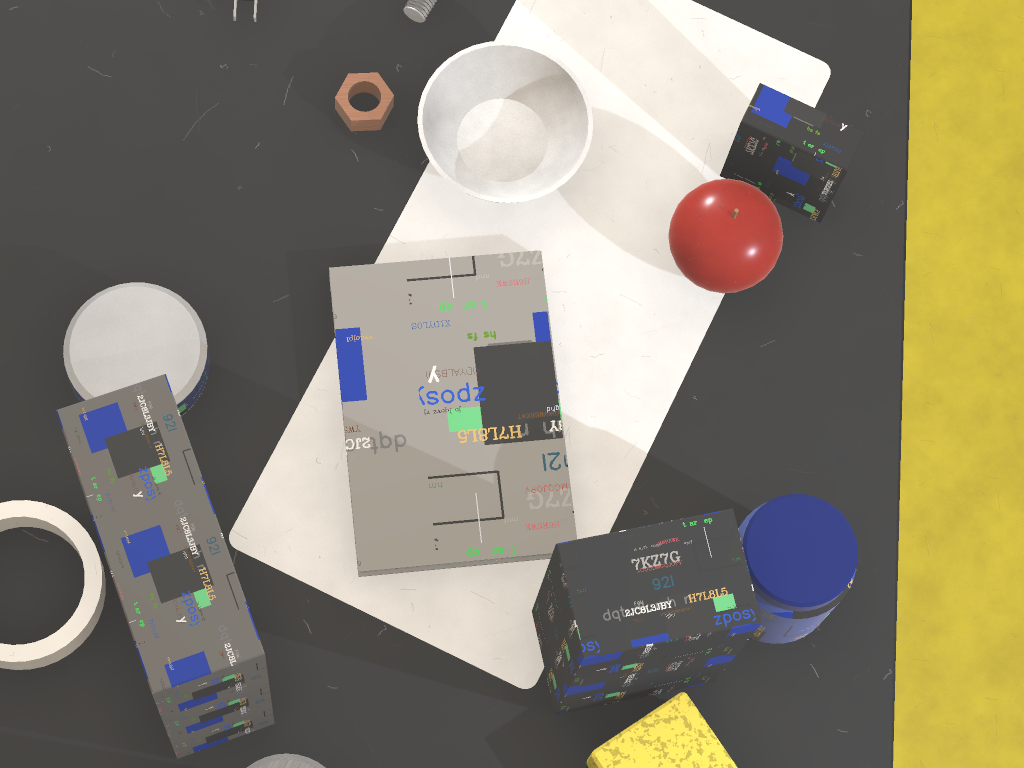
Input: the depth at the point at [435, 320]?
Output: Looks like 1.48 metres.
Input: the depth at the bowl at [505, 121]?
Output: Looks like 1.54 metres.
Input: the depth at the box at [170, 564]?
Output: Looks like 1.23 metres.
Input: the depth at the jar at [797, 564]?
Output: Looks like 1.37 metres.
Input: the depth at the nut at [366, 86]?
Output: Looks like 1.53 metres.
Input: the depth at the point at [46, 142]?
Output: Looks like 1.52 metres.
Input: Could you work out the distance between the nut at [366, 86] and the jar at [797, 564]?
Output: The distance is about 0.42 metres.
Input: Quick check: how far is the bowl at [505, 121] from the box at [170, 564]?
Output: 0.43 metres or so.
